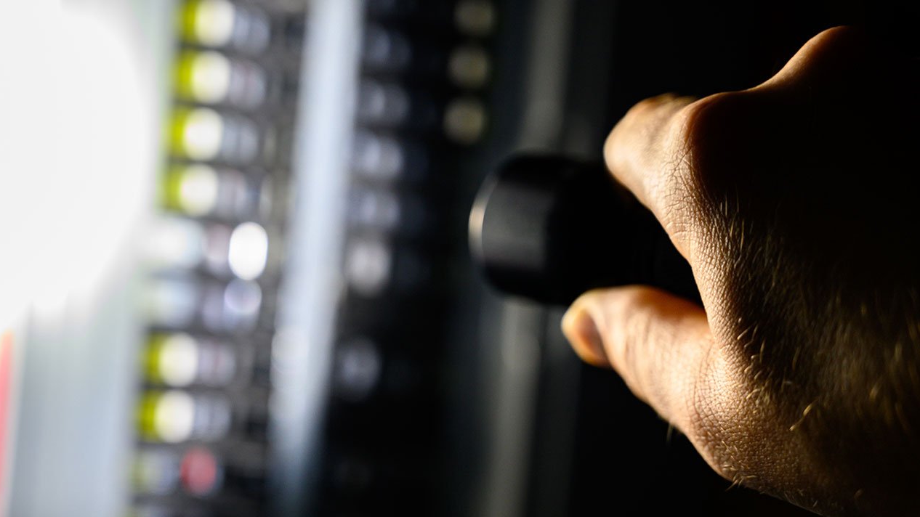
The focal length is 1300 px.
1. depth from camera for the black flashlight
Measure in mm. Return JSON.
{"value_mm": 298}
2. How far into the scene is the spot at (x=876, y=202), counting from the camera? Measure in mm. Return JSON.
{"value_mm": 236}
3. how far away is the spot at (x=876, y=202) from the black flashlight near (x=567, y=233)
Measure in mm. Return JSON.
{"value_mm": 79}
